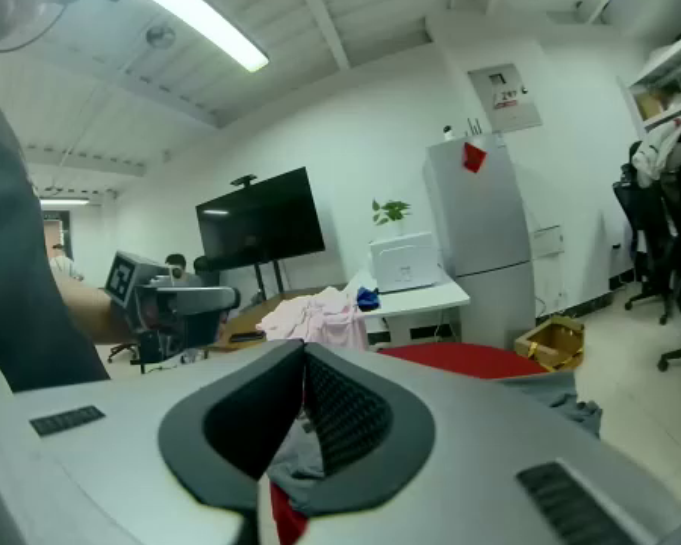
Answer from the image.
Q: For this image, determine the depth of pixel (324, 183). [centimeters]
A: 201.4
Q: distance from camera to pixel (298, 28) in centimeters?
A: 120.5
Q: which is deeper pixel (170, 297) or pixel (282, 321)
A: pixel (282, 321)
Q: how far behind pixel (368, 314), depth-wise, is pixel (307, 305) in centimeters?
A: 21.0
Q: What's the z-distance of pixel (250, 88) from the camera in centimeters?
A: 179.3
